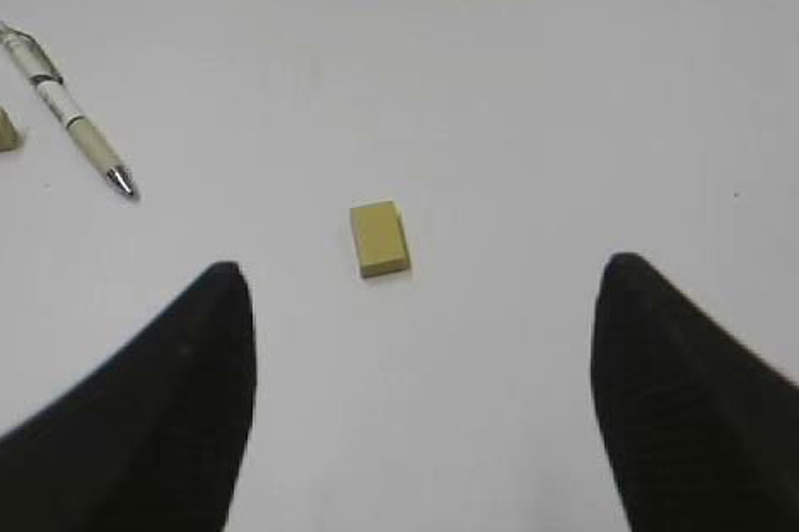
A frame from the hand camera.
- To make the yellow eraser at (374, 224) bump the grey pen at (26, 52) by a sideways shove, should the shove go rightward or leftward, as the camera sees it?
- leftward
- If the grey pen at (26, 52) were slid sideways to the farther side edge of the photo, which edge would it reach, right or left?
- right
